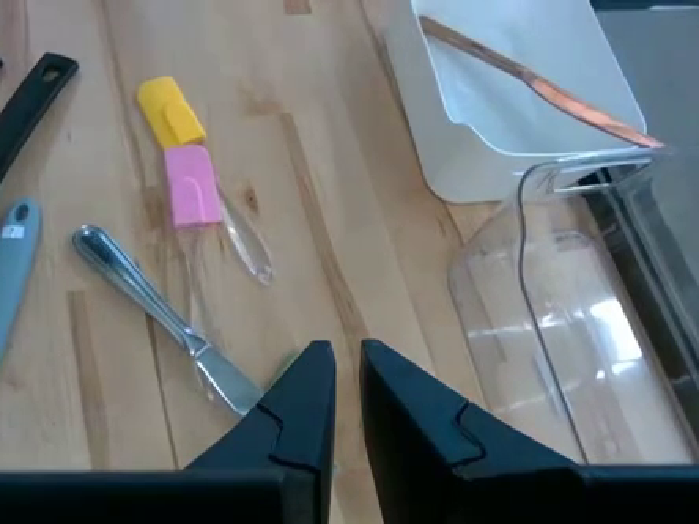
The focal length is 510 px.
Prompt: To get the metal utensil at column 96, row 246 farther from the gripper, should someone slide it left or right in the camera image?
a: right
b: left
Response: b

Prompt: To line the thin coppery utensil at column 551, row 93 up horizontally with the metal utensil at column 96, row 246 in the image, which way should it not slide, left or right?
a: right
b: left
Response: a

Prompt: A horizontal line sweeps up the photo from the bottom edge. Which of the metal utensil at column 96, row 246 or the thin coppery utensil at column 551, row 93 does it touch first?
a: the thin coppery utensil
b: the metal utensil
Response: b

